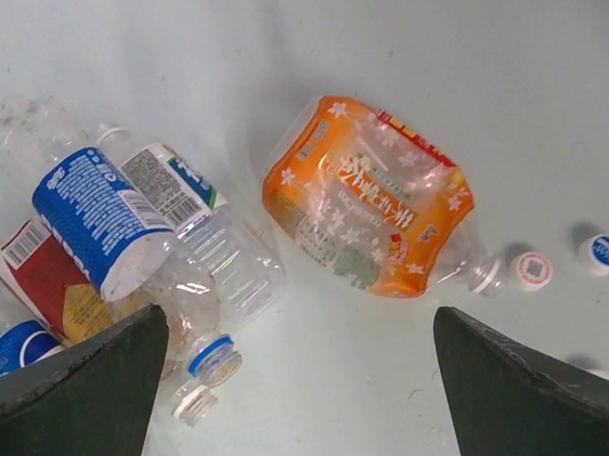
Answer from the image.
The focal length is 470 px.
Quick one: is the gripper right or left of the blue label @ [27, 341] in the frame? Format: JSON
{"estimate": "right"}
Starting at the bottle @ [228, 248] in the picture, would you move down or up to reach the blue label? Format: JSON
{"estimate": "down"}
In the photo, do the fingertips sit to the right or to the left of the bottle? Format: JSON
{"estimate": "right"}
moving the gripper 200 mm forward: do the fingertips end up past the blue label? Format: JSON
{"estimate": true}
